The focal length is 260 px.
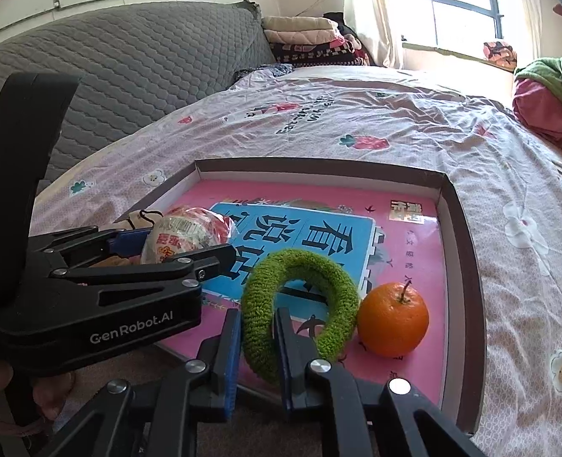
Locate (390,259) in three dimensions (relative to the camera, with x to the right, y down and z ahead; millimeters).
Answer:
(79, 21, 176)

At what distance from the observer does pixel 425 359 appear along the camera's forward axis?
0.359 feet

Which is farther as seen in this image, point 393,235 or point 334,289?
point 393,235

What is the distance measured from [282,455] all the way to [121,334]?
0.092 metres

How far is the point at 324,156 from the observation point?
34.2 cm

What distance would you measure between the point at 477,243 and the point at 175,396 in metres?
0.236

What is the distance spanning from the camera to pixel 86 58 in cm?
52.2

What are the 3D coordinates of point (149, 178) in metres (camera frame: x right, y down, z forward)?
(-0.194, -0.077, 0.347)

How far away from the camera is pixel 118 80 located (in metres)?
0.653

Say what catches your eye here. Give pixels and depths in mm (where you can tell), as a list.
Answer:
- green scrunchie (305, 283)
- orange (393, 319): 108 mm

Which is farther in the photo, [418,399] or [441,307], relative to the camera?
[441,307]

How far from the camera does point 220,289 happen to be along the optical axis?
0.174 metres

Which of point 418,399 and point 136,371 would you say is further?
point 136,371

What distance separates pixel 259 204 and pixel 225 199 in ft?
0.149

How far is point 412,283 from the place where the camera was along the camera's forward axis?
0.154m

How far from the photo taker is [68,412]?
0.098m

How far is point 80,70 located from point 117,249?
2.687 feet

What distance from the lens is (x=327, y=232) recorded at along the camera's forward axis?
0.691ft
